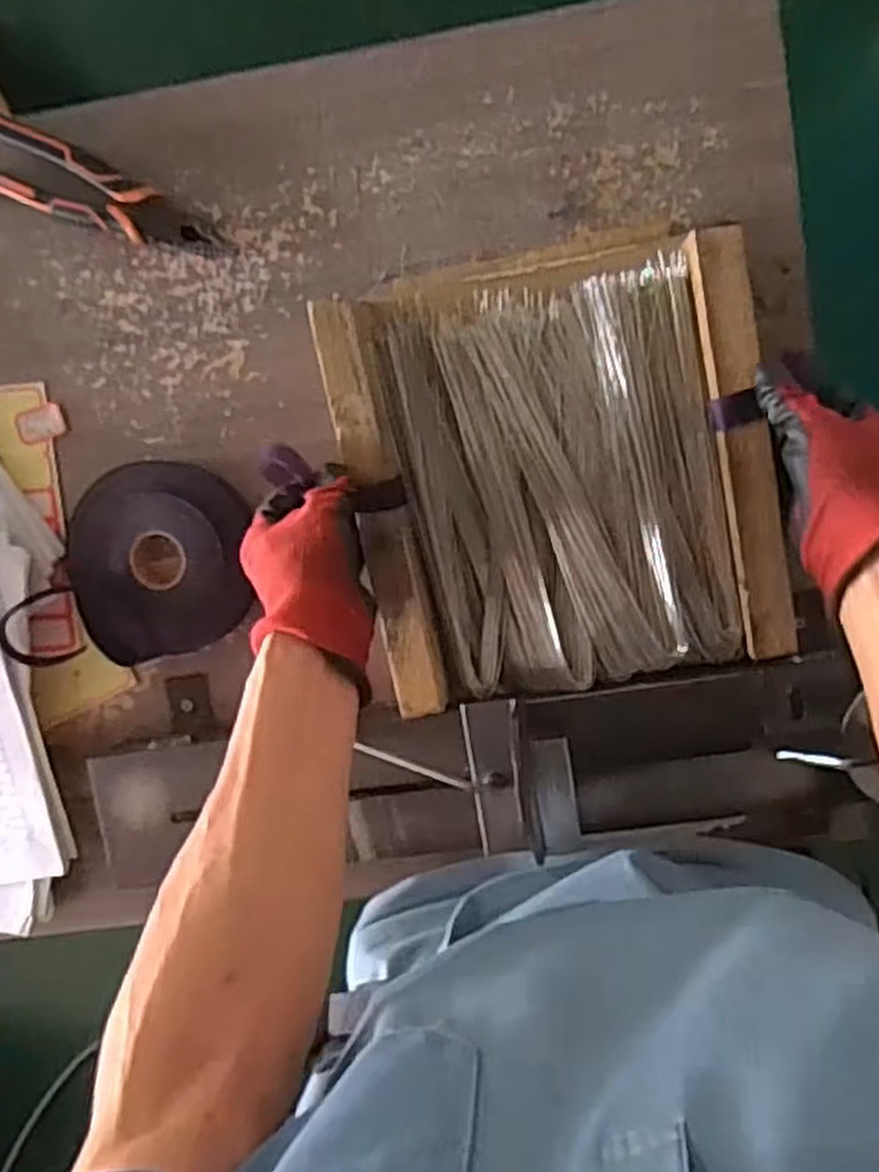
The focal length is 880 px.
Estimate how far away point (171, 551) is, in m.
0.63
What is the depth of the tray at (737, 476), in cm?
57.9
